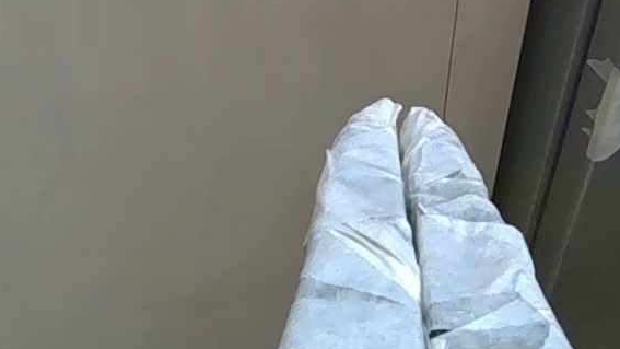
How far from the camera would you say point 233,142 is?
63.1 cm

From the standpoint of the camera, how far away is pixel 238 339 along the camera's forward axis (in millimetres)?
835

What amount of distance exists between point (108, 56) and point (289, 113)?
161mm

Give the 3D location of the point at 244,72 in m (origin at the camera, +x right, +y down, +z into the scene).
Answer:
(-0.054, -0.083, 0.584)

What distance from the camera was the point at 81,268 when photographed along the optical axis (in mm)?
689

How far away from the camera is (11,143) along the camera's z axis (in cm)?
57.3

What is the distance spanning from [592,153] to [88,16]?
17.06 inches

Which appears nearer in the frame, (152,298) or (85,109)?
(85,109)

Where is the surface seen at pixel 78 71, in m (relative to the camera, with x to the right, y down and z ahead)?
(-0.175, -0.078, 0.544)

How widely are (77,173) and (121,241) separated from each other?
0.315 feet

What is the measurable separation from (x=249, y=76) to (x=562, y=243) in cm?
36.2

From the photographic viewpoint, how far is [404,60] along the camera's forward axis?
61.4 centimetres

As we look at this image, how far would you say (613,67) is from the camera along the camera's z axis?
1.866ft

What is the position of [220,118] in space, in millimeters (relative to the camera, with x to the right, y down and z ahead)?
(-76, -48, 610)

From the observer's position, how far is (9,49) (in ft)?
1.699

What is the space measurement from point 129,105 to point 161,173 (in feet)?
0.262

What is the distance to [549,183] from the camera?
0.704 m

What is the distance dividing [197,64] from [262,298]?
1.050 ft

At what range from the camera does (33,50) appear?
523 millimetres
